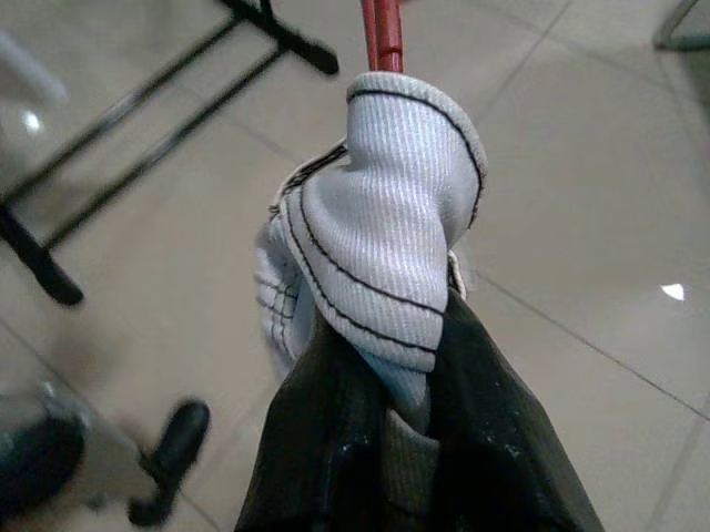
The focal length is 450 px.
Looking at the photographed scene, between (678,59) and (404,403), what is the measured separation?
1143mm

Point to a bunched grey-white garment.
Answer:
(377, 267)

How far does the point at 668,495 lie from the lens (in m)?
0.66

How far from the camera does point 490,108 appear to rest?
2.932 feet

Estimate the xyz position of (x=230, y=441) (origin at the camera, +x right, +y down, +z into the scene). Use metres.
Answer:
(-0.197, 0.284, 0.710)

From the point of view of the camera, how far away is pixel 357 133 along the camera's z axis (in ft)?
0.22

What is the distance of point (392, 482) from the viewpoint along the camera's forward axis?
60 millimetres

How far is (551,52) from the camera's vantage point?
0.93 metres

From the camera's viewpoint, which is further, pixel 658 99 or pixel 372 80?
pixel 658 99

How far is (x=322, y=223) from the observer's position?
70 millimetres

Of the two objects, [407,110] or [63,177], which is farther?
[63,177]

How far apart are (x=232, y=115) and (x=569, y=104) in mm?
682

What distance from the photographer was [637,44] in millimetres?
920

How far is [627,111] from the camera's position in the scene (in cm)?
87.4

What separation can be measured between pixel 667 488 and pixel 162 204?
967 mm

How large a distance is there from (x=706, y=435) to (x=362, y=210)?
0.85 m

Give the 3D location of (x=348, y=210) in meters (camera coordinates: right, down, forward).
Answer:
(-0.001, -0.008, 0.067)

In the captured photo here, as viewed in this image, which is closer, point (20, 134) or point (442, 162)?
point (442, 162)
